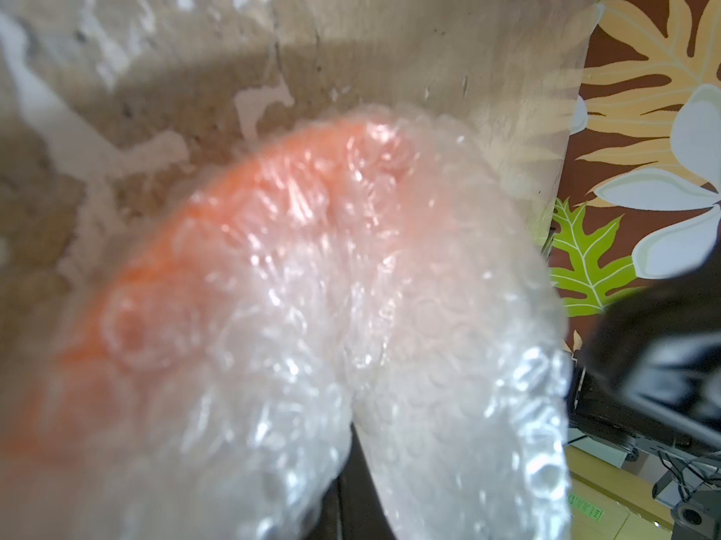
closer one (the point at (280, 118), the point at (451, 91)) ... point at (280, 118)
closer one (the point at (289, 58), the point at (470, 71)) ... point at (289, 58)
closer one (the point at (461, 91), the point at (595, 134)) ... point at (461, 91)
sensor-to-point at (281, 84) distance (inches) ... 2.5
est. distance the point at (281, 84) to the point at (461, 91) (inches) ... 4.0
